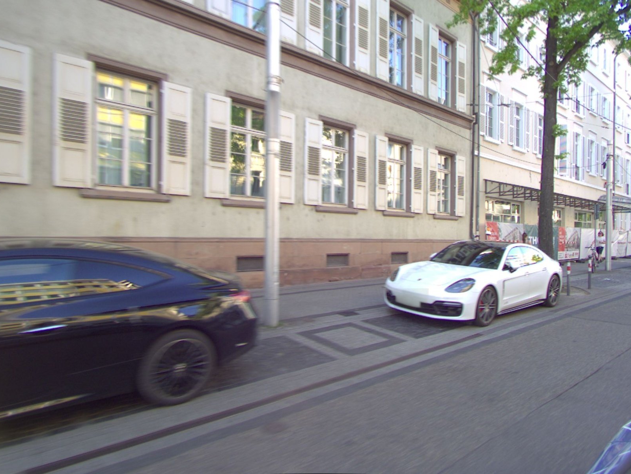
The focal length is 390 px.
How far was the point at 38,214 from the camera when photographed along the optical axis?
23.4ft

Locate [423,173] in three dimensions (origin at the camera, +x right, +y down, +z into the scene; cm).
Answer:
(392, -222, 1413)

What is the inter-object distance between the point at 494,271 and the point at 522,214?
14592 millimetres

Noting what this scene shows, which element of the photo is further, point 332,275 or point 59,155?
point 332,275

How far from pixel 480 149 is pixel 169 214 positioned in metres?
13.3

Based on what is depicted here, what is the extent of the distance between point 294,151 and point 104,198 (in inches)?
189

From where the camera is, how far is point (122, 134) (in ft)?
26.9

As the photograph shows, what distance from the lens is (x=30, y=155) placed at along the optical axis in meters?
7.06

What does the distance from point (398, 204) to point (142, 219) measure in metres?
9.06

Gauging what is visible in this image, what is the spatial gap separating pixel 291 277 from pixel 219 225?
7.87 ft

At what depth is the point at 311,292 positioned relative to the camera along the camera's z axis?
9.35 m

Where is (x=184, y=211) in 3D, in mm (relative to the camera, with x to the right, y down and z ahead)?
(-2923, -550, 8808)

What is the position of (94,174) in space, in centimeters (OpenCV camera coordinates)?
(-440, -119, 785)

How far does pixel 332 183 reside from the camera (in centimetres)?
1180

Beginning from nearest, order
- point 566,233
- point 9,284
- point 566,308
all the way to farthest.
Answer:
point 9,284 < point 566,308 < point 566,233

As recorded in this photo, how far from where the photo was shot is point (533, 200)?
65.9ft

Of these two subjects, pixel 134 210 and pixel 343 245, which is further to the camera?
pixel 343 245

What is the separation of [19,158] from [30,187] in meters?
0.49

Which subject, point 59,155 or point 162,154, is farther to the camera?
point 162,154

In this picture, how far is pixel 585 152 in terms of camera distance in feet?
81.7

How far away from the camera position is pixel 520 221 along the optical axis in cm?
1981

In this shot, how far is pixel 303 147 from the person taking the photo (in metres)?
10.8

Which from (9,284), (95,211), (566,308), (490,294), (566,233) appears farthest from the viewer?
(566,233)
